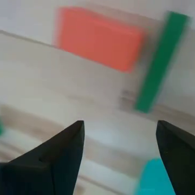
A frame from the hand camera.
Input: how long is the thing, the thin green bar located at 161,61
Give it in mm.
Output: 73 mm
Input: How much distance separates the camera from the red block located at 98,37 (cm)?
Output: 11.9 cm
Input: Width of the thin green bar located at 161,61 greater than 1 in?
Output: Nope
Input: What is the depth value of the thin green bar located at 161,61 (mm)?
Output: 120 mm
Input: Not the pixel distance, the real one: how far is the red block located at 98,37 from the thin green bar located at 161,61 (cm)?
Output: 4.6 cm
